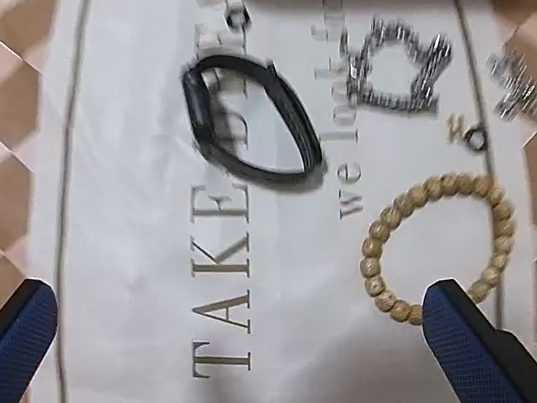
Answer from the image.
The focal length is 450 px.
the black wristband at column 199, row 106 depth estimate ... 0.20 m
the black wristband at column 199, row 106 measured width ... 0.05 m
